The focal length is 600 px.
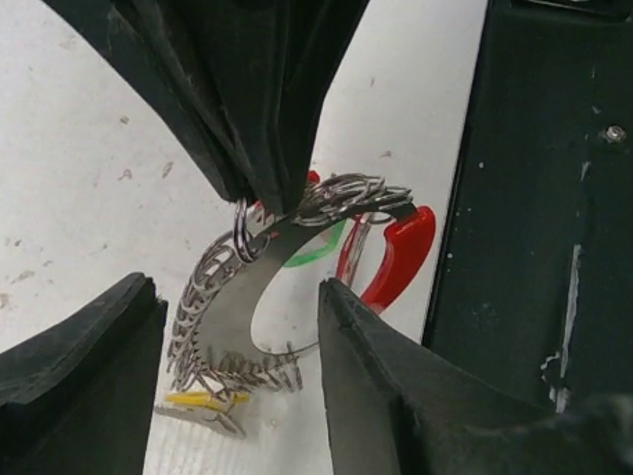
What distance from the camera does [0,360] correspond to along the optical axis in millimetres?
85

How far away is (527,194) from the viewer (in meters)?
0.334

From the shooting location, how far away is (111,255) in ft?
1.040

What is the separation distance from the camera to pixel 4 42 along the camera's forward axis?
0.370 m

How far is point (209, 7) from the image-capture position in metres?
0.081

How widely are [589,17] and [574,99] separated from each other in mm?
62

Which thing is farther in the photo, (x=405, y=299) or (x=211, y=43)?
(x=405, y=299)

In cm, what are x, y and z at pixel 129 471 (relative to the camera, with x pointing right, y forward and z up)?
(-3.5, 11.1, -4.4)

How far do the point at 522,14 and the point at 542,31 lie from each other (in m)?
0.017

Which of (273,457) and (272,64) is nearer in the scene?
(272,64)

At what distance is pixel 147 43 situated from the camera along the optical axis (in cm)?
9.4

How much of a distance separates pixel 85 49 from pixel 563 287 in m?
0.313

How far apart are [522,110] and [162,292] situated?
0.228 meters

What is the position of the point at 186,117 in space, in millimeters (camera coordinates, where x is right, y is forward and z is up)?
(-25, 112, 23)

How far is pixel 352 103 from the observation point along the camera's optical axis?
1.166 ft

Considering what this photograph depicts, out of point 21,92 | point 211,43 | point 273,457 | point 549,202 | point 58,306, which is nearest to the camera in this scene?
point 211,43

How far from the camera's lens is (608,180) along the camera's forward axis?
33.7 cm
